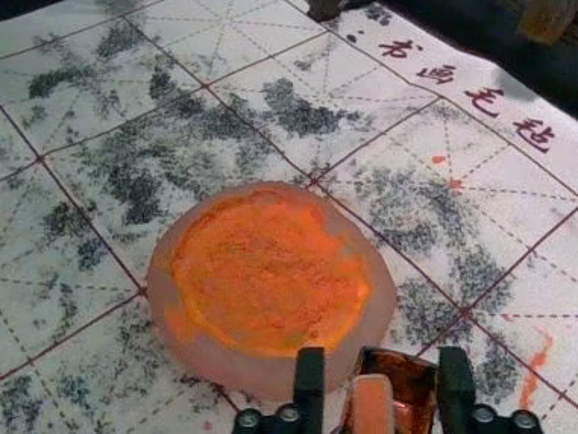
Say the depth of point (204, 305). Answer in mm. 246 millimetres.
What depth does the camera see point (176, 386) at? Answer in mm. 242 millimetres.
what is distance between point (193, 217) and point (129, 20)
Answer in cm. 19.8 centimetres.
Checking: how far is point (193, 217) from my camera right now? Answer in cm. 26.9 centimetres.
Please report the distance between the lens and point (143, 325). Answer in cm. 25.9 centimetres.
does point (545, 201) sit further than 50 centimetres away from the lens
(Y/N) N.
